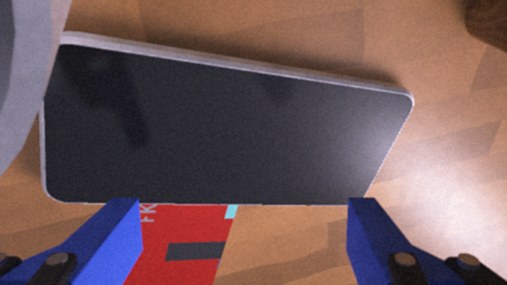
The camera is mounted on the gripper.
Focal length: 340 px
Q1. Current distance from fingertips to the phone seen at (x=209, y=128)? Tell me briefly.
A1. My estimate: 0.041 meters.

Q2. Current distance from fingertips to the card seen at (x=177, y=252)? Tell me briefly.
A2. My estimate: 0.086 meters.

Q3. Current distance from fingertips to point (x=148, y=207)? Tell me briefly.
A3. My estimate: 0.066 meters.

